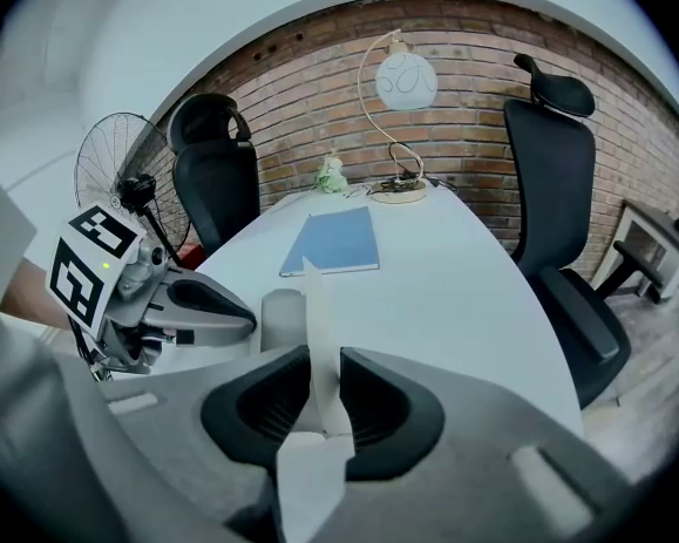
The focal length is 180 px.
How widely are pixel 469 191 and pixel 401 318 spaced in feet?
2.27

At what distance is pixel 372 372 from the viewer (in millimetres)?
78

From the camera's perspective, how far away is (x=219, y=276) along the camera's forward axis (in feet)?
0.98

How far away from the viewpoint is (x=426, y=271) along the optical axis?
220 millimetres

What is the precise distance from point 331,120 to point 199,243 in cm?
121.2

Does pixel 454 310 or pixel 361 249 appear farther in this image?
pixel 361 249

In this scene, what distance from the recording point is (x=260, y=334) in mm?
188

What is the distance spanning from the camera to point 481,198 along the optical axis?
1.882ft

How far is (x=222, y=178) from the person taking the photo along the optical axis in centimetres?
39.4

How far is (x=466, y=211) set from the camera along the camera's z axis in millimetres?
322

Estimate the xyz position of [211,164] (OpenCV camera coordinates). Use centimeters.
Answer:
(-31.5, -26.4, 33.3)

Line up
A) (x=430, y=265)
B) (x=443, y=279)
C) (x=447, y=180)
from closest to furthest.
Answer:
(x=443, y=279)
(x=430, y=265)
(x=447, y=180)

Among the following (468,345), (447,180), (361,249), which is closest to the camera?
(468,345)

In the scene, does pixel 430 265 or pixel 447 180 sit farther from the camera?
pixel 447 180

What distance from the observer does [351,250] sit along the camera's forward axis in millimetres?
272

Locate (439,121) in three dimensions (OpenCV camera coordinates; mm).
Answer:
(353, -506, 452)

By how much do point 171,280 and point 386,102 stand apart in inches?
19.21

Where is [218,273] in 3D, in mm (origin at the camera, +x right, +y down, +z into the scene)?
(-239, 7, 308)

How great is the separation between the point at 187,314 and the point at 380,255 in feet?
0.81

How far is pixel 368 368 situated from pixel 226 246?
1.513ft

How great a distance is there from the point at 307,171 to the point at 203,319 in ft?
2.39

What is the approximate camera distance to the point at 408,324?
170 millimetres

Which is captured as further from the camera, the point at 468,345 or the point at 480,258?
the point at 480,258
